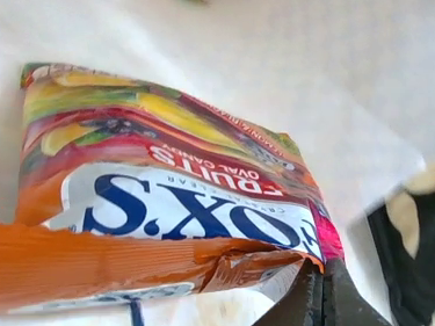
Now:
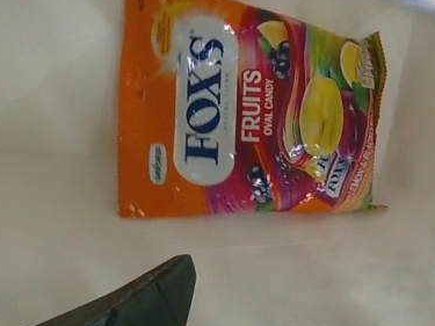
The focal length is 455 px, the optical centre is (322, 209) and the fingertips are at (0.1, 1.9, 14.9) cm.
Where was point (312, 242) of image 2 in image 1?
[135, 5]
